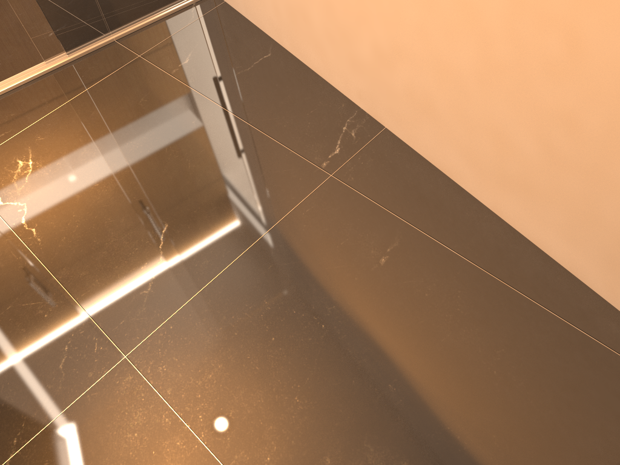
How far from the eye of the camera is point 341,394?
1597 millimetres

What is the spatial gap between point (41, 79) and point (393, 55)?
1853 millimetres

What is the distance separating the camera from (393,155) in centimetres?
214

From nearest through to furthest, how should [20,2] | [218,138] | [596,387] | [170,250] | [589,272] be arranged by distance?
[596,387], [589,272], [170,250], [218,138], [20,2]

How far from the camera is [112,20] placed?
2.80 meters

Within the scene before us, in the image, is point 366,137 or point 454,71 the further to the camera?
point 366,137

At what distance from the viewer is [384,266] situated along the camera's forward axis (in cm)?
184

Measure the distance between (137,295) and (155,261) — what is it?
0.15 meters

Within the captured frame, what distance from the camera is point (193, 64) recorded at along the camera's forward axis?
8.70ft

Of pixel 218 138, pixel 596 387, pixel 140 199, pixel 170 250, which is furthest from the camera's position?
pixel 218 138

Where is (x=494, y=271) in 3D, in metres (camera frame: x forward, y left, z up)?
(1.78, -0.61, -0.13)

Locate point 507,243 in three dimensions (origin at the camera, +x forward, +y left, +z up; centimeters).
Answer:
(184, -68, -4)

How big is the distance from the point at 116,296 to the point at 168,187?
0.51 meters

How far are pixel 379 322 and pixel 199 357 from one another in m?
0.59

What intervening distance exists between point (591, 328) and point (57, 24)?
8.79 ft

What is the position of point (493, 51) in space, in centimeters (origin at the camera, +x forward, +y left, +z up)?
(150, -51, 51)

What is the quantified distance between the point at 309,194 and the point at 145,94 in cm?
105

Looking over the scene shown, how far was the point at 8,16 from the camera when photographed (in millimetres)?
3142

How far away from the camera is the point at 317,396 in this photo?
1601mm

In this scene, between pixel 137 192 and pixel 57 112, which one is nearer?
pixel 137 192

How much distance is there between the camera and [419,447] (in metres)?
1.48

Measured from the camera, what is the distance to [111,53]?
2791 mm

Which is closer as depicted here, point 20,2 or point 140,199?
point 140,199
